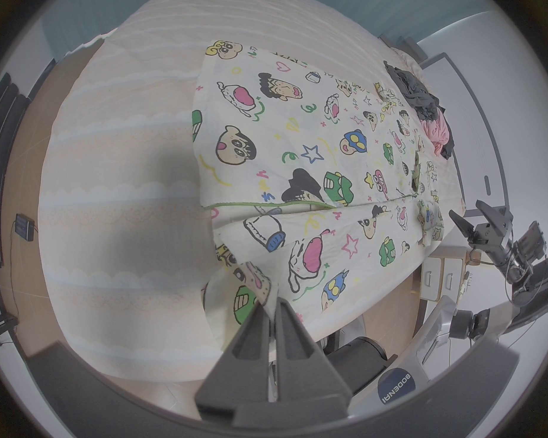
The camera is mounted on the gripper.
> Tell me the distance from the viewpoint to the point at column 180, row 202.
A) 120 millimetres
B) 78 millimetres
A
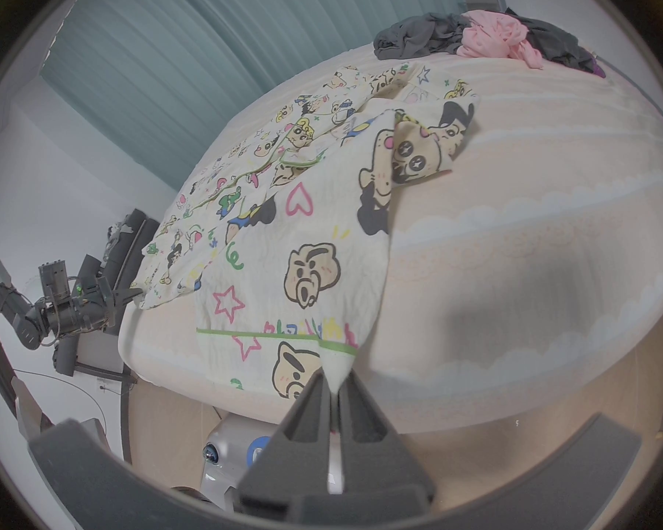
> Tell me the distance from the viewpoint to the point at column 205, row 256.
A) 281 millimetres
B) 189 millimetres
B
